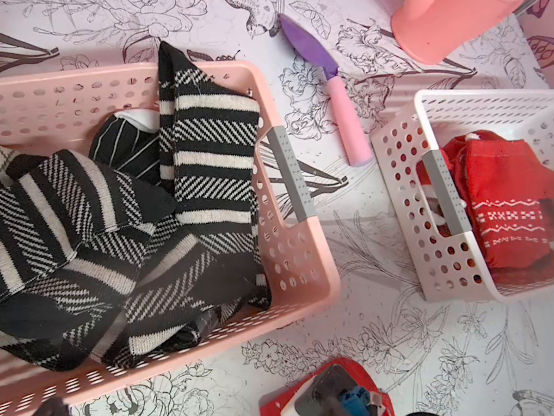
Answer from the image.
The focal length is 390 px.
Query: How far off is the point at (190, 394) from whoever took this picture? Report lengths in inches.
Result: ~12.6 inches
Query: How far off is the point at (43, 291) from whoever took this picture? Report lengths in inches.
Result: ~9.0 inches
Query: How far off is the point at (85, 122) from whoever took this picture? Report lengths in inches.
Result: ~12.6 inches
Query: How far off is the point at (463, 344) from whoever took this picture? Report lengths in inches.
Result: ~18.9 inches
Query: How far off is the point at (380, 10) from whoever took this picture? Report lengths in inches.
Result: ~24.2 inches
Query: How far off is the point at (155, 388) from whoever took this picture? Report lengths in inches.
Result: ~12.1 inches
